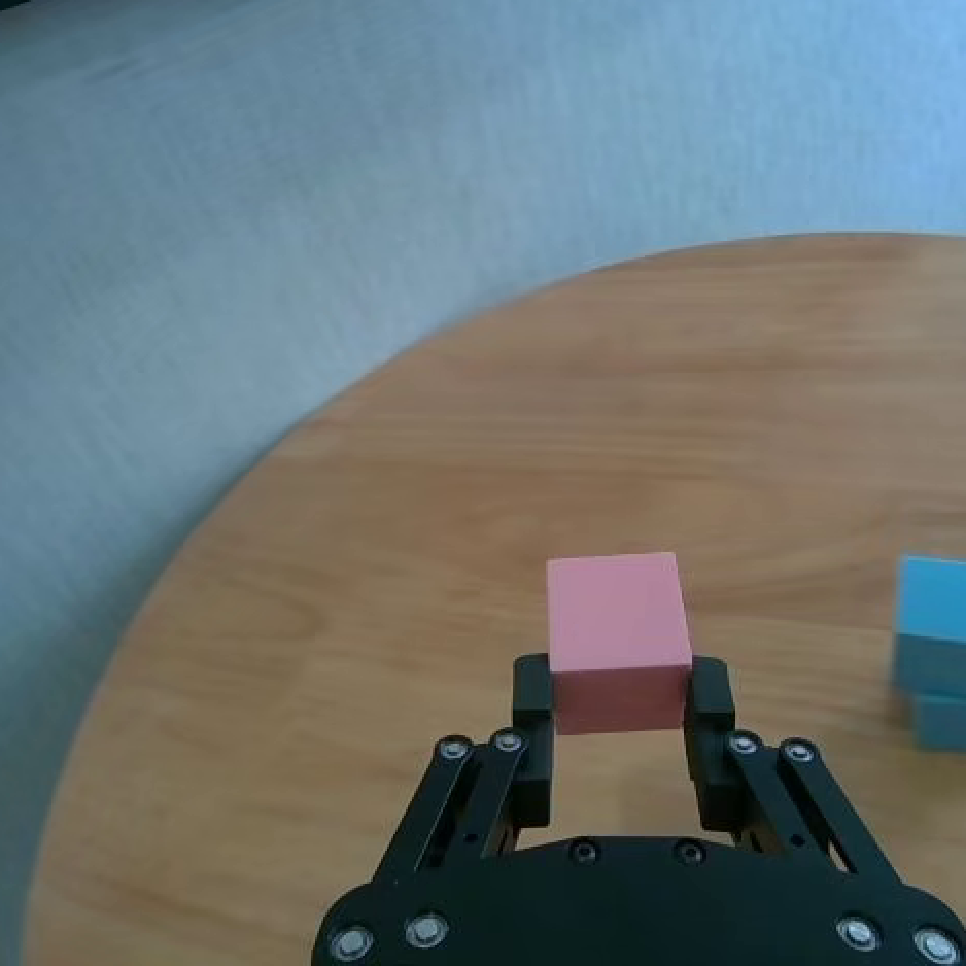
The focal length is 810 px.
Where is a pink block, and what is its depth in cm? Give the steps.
Position in the image: (623, 656)
Edges: (614, 557), (625, 730)
Apparent span = √((625 - 614)² + (730 - 557)²) = 173 px
Actual span ≈ 3.9 cm
Depth = focal length · actual span / apparent span = 810 · 3.9 / 173 = 18.3 cm
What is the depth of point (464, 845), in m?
0.123
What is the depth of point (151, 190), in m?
0.391
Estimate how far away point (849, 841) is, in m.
0.122
